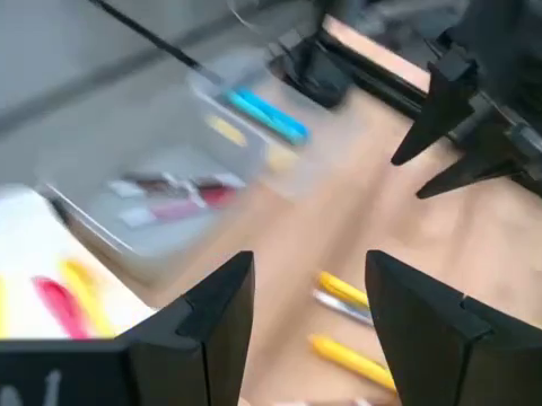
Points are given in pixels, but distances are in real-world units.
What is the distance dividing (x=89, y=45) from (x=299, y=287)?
1.97m

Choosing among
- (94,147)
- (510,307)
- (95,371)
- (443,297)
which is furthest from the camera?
(510,307)

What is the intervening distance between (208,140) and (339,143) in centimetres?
20.9

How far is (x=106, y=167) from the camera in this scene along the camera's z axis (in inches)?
15.67

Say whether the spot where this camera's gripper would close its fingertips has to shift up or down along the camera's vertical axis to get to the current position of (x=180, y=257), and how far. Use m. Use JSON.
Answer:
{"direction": "down", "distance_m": 0.038}

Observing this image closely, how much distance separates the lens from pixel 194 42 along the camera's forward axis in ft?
6.93

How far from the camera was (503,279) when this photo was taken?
1.569 ft

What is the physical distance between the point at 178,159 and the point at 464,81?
336 millimetres

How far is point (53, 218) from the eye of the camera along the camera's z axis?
0.32 meters

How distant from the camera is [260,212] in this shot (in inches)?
17.87

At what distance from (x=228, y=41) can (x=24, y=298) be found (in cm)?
215.7

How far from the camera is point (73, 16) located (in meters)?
1.98

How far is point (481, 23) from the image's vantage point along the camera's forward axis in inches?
8.16

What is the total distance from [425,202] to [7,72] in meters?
1.87

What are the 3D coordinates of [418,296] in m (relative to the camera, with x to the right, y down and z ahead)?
(0.030, 0.019, 0.074)

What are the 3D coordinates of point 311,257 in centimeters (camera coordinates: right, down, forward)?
(4.7, 6.5, 43.2)

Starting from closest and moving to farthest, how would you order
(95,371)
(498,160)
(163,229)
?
(95,371) < (498,160) < (163,229)

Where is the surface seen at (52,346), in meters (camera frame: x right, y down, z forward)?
(-0.021, 0.014, 0.035)

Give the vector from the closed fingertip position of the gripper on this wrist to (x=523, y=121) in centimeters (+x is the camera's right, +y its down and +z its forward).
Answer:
(14.6, -7.2, 11.6)

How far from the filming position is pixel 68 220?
0.34 meters

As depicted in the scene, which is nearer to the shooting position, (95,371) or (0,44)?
(95,371)

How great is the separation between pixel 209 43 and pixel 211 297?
2307 mm

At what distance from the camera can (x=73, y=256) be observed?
13.45 inches

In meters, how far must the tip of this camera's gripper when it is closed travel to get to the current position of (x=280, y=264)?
0.31

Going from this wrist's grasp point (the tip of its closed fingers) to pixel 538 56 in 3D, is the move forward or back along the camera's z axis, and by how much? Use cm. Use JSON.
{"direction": "forward", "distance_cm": 9.3}

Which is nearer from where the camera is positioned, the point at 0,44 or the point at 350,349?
the point at 350,349
